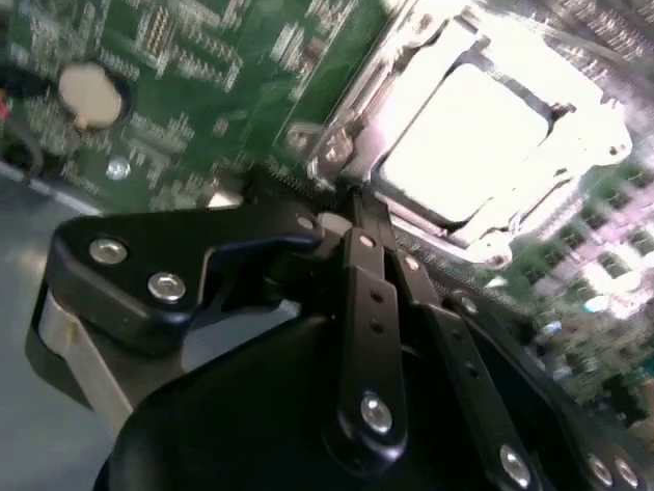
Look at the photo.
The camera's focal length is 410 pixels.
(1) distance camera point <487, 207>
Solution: Around 15 centimeters
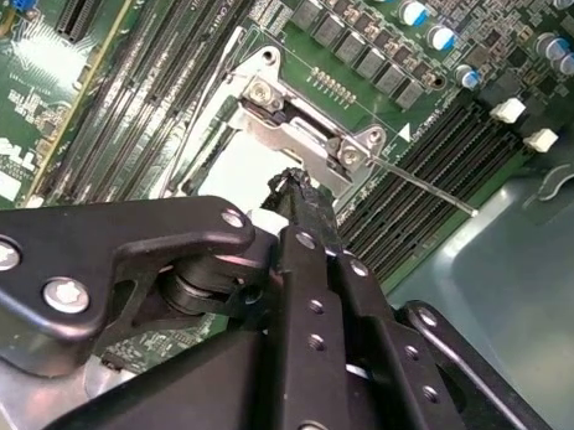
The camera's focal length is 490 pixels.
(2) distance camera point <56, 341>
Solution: Around 6 centimeters
